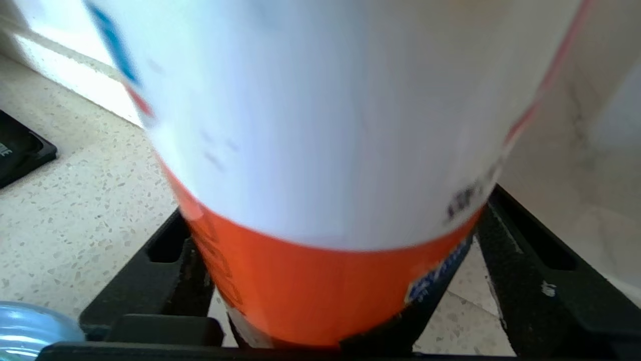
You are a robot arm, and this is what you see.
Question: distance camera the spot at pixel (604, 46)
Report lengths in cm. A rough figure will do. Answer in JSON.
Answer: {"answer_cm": 9}

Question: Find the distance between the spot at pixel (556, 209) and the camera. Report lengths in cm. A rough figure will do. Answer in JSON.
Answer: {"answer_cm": 13}

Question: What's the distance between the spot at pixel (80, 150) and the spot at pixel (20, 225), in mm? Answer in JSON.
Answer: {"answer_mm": 80}

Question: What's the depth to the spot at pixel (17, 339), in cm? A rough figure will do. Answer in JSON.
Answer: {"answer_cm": 13}

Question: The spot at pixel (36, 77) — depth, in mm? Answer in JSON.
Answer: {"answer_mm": 349}

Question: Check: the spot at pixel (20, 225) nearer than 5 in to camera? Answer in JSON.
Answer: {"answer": false}

